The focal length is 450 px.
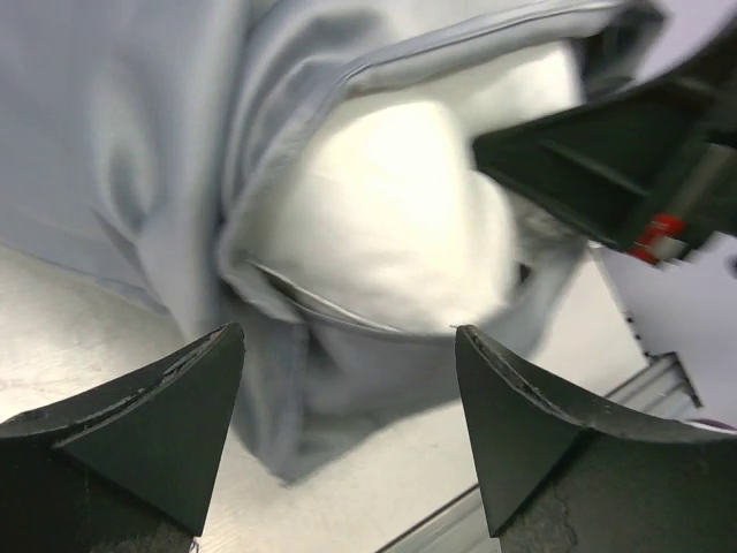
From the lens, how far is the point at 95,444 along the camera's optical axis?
0.070 m

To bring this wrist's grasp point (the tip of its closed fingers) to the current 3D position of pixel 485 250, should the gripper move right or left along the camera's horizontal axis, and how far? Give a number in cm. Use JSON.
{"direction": "right", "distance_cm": 5.2}

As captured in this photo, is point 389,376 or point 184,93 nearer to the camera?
point 184,93

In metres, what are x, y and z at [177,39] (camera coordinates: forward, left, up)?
(0.143, 0.060, 0.077)

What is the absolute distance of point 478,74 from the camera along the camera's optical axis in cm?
18.9

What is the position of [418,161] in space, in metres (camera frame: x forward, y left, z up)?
(0.166, -0.019, 0.044)

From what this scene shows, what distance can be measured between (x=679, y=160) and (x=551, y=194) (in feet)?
0.161

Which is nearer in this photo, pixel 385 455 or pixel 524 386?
pixel 524 386

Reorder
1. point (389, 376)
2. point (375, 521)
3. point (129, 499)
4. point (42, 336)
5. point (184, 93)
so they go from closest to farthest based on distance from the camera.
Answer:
point (129, 499)
point (184, 93)
point (389, 376)
point (42, 336)
point (375, 521)

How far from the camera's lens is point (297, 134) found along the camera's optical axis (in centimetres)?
14.2

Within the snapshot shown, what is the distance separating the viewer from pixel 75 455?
6.5 centimetres

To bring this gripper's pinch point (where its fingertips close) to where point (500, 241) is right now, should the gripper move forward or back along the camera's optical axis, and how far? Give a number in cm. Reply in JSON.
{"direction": "forward", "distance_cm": 3.8}

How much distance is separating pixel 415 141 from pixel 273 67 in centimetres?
5.5

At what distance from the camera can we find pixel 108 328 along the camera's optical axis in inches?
15.21

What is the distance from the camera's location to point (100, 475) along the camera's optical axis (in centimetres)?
7.1

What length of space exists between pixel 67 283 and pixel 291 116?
1.114 feet

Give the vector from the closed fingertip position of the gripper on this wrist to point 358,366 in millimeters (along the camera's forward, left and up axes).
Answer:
(30, -2, -17)

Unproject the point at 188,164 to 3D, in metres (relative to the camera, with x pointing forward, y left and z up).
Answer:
(0.149, 0.059, 0.039)

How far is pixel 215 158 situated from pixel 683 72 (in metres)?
0.169

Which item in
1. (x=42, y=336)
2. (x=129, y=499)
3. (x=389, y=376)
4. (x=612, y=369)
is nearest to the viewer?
(x=129, y=499)

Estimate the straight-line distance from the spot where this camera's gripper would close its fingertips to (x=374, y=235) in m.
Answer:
0.035

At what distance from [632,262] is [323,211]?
0.751 metres

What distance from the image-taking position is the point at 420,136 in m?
0.168

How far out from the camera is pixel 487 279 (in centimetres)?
17.5

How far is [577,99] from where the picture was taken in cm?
20.5

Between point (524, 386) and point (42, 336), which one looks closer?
point (524, 386)

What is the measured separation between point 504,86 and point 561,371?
1.655 ft
